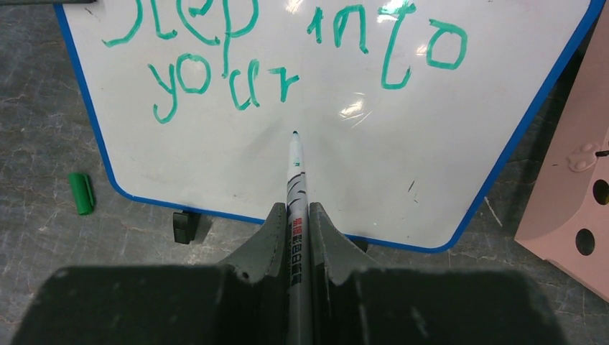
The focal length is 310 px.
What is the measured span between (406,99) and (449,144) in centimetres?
4.3

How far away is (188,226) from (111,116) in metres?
0.107

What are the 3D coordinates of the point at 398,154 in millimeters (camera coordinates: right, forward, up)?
(65, 209, 13)

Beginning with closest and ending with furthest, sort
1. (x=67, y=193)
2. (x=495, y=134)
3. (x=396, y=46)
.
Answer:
(x=396, y=46) < (x=495, y=134) < (x=67, y=193)

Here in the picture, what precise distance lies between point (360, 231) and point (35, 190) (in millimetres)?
311

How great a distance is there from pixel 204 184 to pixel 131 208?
10.0 cm

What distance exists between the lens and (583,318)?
27.4 centimetres

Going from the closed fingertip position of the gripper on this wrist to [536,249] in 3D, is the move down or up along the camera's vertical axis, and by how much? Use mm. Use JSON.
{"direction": "down", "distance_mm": 35}

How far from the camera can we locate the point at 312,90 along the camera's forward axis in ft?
0.629

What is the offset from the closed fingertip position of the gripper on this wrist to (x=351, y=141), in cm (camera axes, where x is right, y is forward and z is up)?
(3.4, 5.9, 3.9)

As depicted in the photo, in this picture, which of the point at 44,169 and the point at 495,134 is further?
the point at 44,169

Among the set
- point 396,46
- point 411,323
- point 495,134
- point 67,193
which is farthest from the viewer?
point 67,193

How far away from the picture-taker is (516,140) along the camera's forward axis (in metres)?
0.192

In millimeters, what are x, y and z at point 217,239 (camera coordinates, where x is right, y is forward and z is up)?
(-79, 288, -61)

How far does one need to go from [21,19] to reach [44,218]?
23.1cm

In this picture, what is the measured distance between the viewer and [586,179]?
18.8 centimetres

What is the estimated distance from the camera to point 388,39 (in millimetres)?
169

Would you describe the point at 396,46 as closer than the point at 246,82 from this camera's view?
Yes

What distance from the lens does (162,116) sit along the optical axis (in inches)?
8.56

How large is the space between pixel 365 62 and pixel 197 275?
0.558ft

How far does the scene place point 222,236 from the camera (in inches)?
11.37

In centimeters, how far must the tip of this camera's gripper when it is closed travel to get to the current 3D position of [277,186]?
9.4

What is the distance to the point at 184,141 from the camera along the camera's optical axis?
0.747ft

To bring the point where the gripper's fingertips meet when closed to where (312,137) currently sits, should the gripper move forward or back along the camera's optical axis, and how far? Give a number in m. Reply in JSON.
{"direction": "forward", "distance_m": 0.061}

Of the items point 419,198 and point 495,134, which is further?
point 419,198

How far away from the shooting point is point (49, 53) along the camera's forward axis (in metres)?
0.333

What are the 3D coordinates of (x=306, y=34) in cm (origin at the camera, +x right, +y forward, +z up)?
(0.2, 17.3, 7.8)
